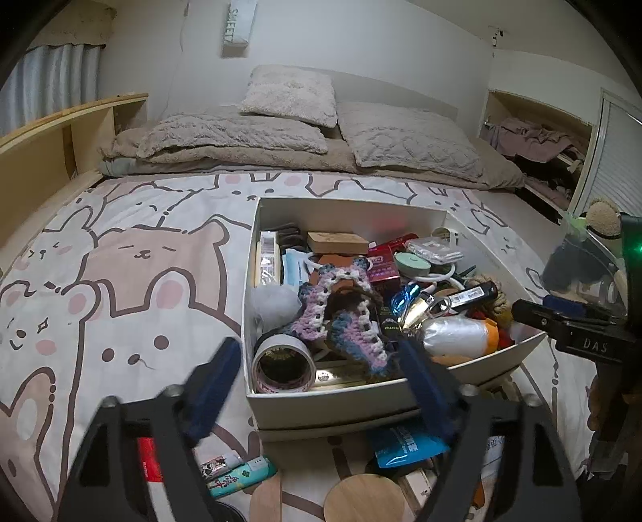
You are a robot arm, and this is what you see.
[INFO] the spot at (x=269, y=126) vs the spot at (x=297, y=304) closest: The spot at (x=297, y=304).
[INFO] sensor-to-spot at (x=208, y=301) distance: 31.2 cm.
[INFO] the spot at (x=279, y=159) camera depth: 73.1 cm.
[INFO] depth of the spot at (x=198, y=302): 30.6 cm.
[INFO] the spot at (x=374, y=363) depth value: 16.7 cm.
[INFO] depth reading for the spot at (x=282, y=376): 17.1 cm.
